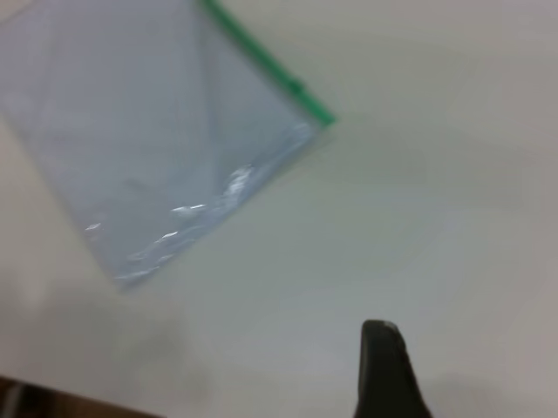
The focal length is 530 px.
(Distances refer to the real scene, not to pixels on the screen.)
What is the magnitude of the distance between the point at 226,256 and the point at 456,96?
24.3cm

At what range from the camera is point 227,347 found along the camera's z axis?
427 mm

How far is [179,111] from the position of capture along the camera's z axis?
49.2 cm

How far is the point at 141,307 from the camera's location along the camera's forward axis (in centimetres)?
44.4

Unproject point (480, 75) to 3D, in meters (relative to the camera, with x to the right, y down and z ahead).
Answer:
(0.181, -0.121, 0.469)

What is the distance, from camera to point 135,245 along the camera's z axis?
459mm

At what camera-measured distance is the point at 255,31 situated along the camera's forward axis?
0.509 meters

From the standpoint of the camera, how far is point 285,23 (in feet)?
1.668

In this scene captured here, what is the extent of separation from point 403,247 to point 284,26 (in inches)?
9.45

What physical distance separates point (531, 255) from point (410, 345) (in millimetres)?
118

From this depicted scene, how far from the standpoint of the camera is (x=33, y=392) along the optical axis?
434 mm

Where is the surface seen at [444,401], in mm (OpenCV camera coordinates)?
(125, 139, 395)

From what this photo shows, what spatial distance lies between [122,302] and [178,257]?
2.33 inches

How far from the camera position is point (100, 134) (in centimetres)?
49.5

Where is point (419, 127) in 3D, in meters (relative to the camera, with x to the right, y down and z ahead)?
(0.125, -0.074, 0.459)

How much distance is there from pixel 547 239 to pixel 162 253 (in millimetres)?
311

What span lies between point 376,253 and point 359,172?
72 mm

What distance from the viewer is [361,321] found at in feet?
1.375
